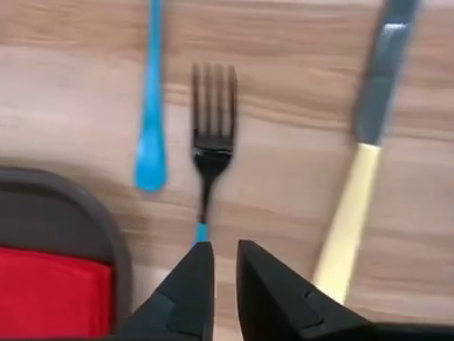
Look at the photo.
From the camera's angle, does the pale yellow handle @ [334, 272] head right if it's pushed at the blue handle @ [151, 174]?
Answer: no
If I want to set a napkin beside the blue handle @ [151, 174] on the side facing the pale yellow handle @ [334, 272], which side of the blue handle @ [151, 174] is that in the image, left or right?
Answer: right
